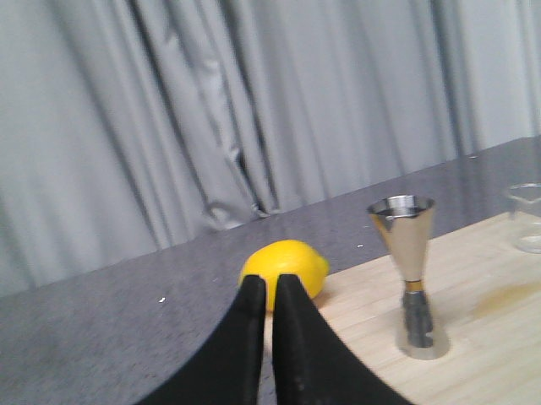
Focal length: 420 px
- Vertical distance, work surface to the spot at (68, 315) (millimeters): 0
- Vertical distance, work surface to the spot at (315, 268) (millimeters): 50
